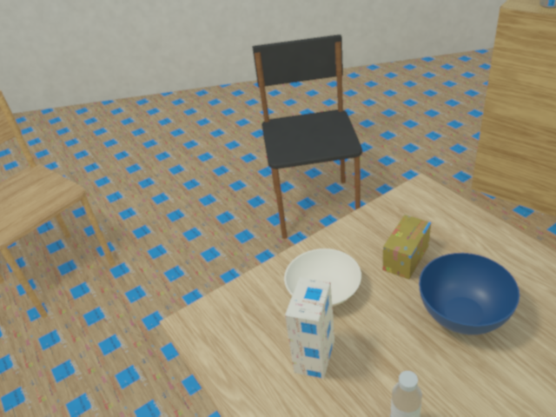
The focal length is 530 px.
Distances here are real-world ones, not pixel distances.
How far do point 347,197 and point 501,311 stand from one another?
1.806 metres

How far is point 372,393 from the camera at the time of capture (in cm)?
99.4

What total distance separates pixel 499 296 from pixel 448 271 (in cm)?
11.6

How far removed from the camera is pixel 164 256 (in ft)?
8.708

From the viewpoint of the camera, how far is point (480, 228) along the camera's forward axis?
1305mm

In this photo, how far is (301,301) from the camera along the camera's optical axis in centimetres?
95.5

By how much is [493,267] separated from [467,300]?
9.1 cm

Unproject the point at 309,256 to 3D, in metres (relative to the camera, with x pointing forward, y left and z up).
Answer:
(1.245, -0.075, -0.114)

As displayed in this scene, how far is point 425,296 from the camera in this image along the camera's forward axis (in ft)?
3.637

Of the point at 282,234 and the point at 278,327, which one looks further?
the point at 282,234

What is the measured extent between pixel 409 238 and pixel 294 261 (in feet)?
0.887

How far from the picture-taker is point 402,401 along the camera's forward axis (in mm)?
855

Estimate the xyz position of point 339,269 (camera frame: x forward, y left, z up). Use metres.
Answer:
(1.231, -0.144, -0.144)

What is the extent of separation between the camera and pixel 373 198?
282.5cm

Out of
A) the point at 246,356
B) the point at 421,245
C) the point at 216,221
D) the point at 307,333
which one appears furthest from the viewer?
the point at 216,221

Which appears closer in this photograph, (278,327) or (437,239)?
(278,327)

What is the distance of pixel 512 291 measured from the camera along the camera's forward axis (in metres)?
1.066
